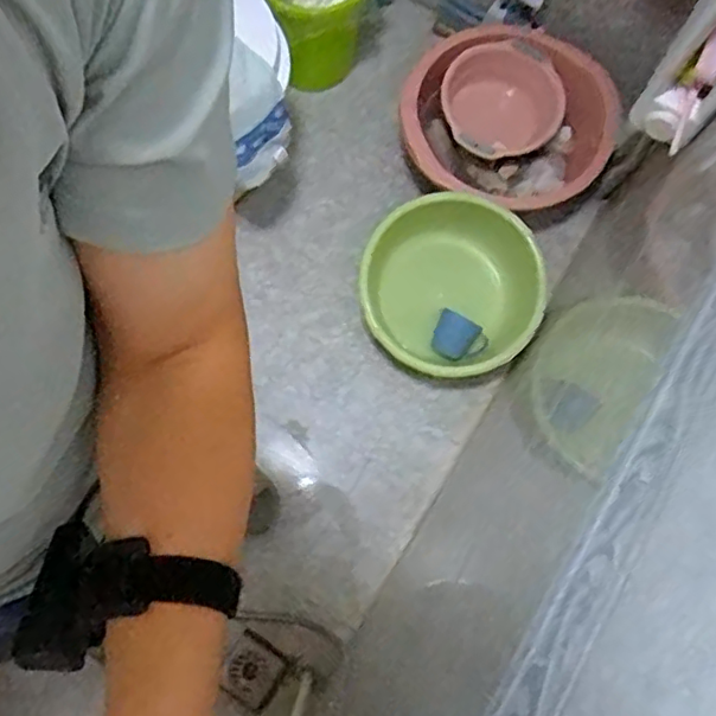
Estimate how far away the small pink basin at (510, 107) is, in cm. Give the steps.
Endpoints: (439, 99), (566, 99)
True size ≈ 30.2 cm
Size in pixels = 566 - 439 = 127 px
Focal length ≈ 670 px
Distance = focal length * true size / size in pixels = 670 * 30.2 / 127 = 159.3 cm
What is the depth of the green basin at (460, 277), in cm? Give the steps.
Endpoints: (357, 283), (547, 283)
True size ≈ 39.2 cm
Size in pixels = 547 - 357 = 190 px
Distance = focal length * true size / size in pixels = 670 * 39.2 / 190 = 138.2 cm
